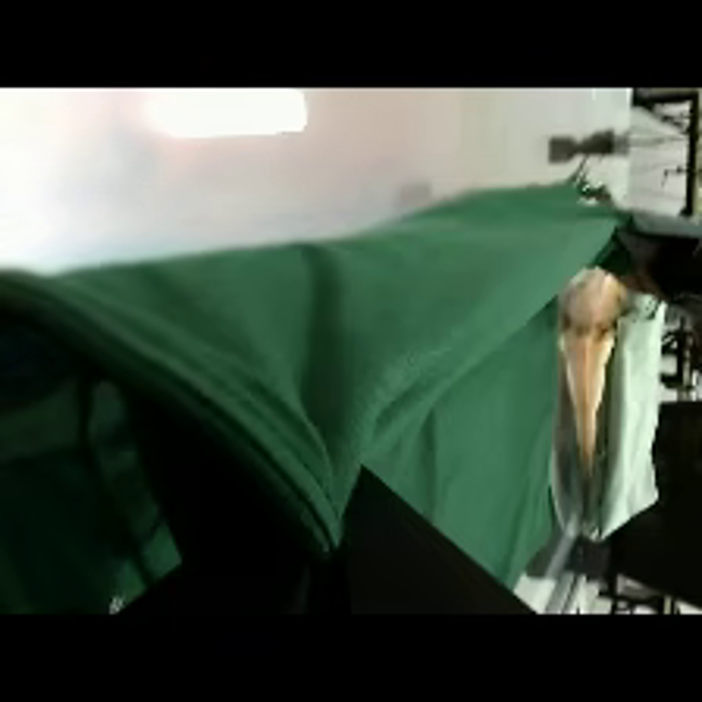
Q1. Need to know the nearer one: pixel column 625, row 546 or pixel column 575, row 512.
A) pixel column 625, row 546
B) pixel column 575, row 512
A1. B) pixel column 575, row 512

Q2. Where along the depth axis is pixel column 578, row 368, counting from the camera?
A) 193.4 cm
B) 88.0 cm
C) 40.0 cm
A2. B) 88.0 cm

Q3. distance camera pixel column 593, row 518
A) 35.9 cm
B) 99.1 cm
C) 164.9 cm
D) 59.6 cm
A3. B) 99.1 cm

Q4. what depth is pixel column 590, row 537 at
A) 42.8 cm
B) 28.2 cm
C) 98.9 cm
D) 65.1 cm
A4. C) 98.9 cm

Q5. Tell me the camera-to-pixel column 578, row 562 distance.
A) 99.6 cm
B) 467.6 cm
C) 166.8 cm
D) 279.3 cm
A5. A) 99.6 cm

